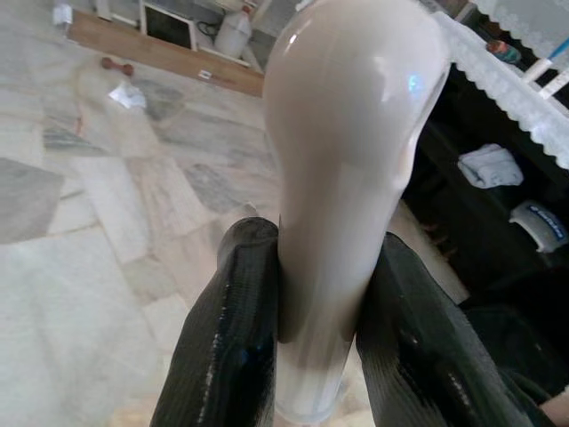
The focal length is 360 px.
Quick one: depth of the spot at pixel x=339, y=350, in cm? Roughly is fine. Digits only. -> 9
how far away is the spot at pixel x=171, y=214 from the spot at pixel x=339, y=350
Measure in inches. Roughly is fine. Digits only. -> 39
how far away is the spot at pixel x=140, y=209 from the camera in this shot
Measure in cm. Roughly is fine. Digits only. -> 98
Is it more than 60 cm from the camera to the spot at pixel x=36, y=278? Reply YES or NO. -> YES
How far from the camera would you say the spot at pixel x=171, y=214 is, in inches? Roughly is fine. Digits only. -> 40
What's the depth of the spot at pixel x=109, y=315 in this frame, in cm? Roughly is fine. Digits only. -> 79
